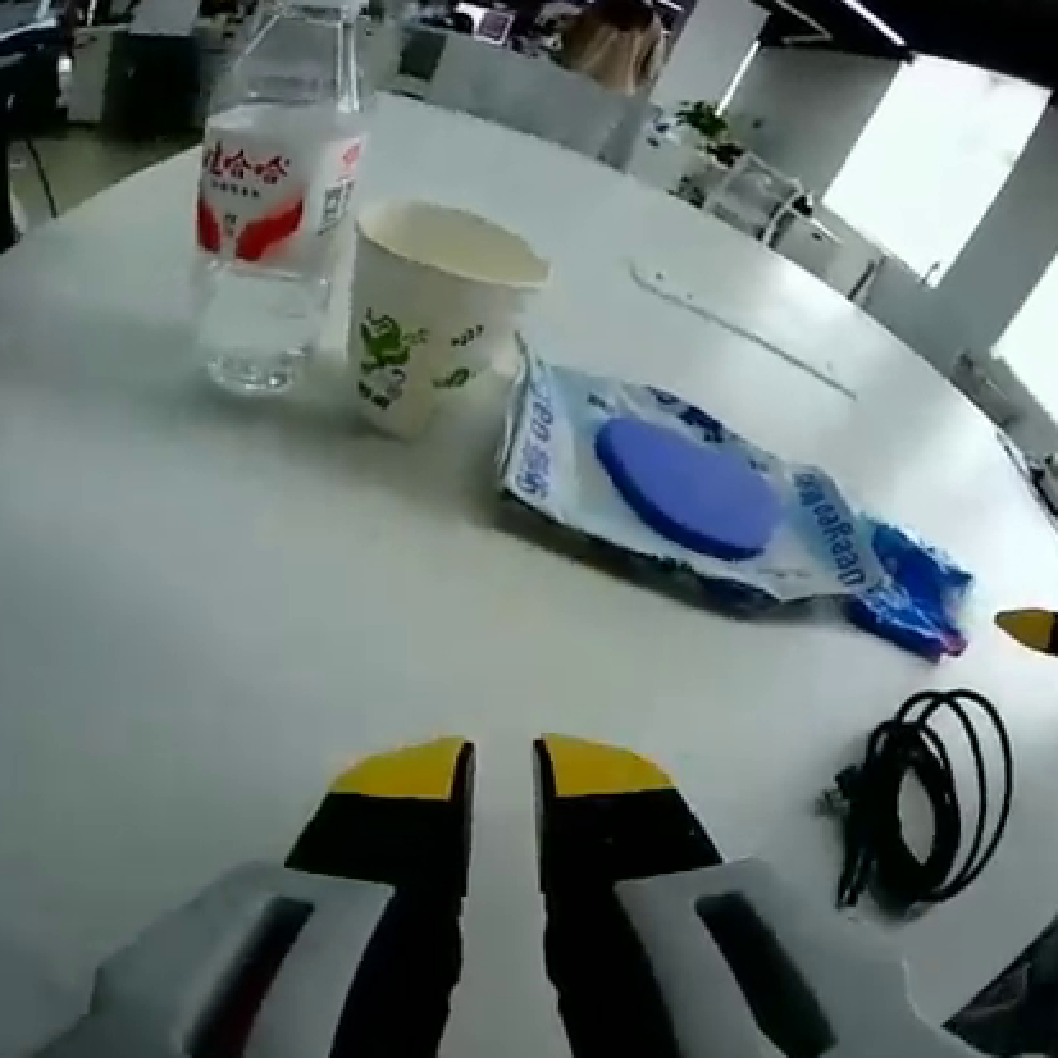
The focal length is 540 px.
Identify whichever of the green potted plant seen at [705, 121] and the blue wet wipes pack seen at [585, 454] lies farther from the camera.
The green potted plant
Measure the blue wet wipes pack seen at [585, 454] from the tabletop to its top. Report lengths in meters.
0.031 m
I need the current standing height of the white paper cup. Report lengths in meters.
0.081 m
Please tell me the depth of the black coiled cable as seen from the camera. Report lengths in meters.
0.146 m
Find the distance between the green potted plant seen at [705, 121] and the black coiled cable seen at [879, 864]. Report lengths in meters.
3.904 m
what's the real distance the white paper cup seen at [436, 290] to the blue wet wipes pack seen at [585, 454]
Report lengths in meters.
0.109 m
